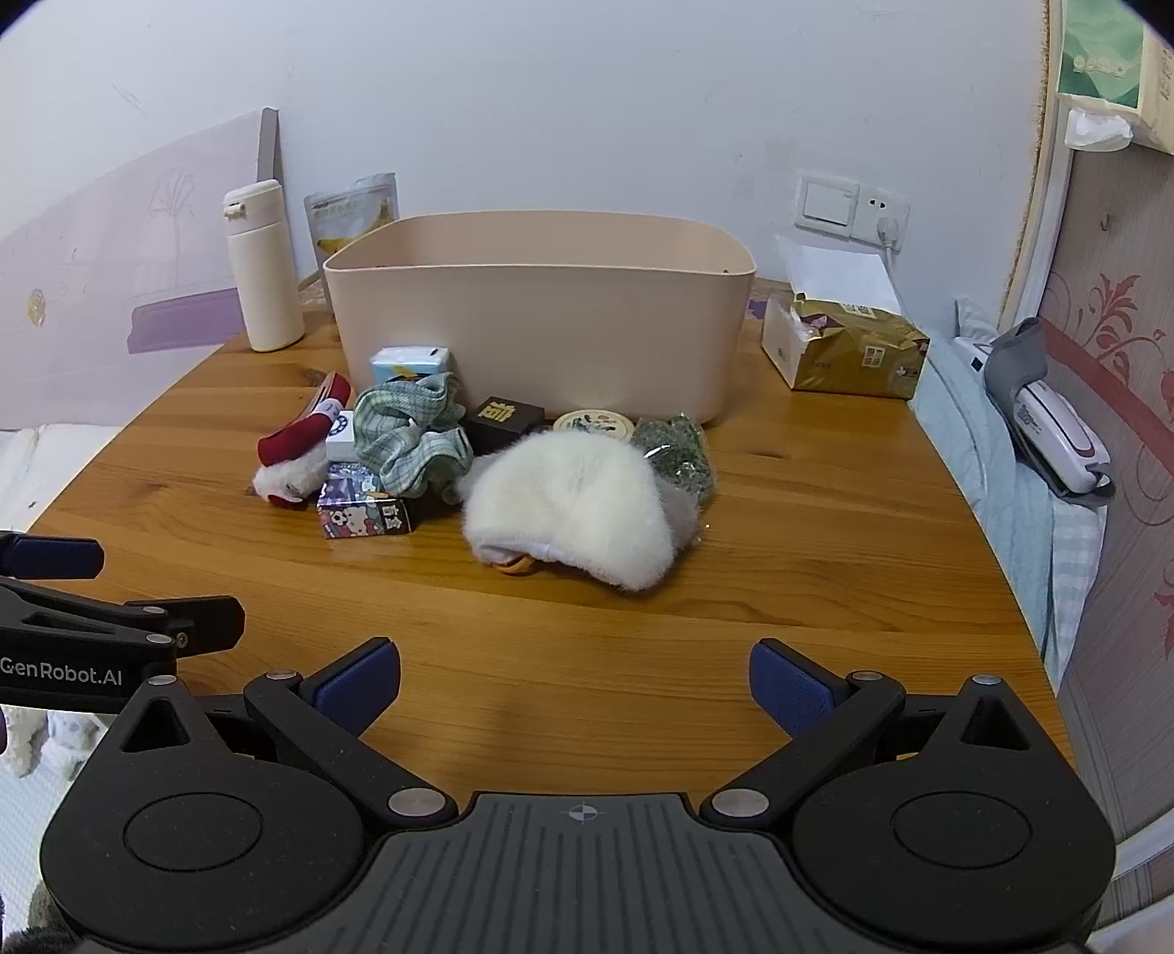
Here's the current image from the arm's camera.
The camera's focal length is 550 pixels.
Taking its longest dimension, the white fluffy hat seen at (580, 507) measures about 12.4 centimetres.
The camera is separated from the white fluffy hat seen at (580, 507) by 25.0 centimetres.
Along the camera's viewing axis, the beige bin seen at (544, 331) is 31.9 centimetres out.
